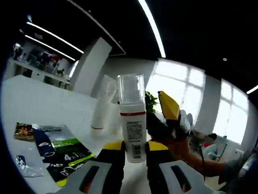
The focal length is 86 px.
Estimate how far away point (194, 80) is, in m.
2.083
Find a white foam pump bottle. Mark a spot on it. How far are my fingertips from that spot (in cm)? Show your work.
Where the fingertips would meet: pixel (131, 135), depth ~ 12.4 cm
White foam pump bottle: pixel (132, 121), depth ~ 9.0 cm
Forward = object depth - fingertip depth = 9.0 - 12.4 = -3.4 cm
Right of the fingertips ~ 0.2 cm
Down from the fingertips ~ -3.0 cm
Distance = sqrt(forward**2 + right**2 + down**2) = sqrt((-3.4)**2 + 0.2**2 + (-3.0)**2) = 4.5 cm
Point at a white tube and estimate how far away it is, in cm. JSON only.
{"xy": [101, 106], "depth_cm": 22.8}
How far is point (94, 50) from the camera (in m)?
2.219
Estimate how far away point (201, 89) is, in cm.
193.6
